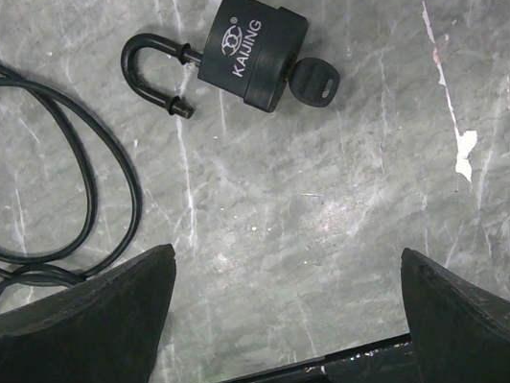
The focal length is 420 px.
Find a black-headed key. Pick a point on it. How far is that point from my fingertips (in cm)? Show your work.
Where the fingertips would meet: at (286, 255), depth ≈ 14.9 cm
Black-headed key: at (312, 82), depth ≈ 24.0 cm
Forward = object depth − fingertip depth = 24.0 − 14.9 = 9.1 cm
Right of the fingertips ≈ 1.1 cm
Down from the fingertips ≈ -9.0 cm
Distance = √(forward² + right² + down²) = √(9.1² + 1.1² + (-9.0)²) = 12.8 cm
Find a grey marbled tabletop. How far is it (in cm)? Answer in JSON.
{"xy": [330, 195], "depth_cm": 28.3}
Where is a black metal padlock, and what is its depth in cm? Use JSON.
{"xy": [251, 46], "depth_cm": 23.0}
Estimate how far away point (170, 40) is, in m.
0.247
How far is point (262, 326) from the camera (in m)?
0.322
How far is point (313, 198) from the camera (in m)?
0.285
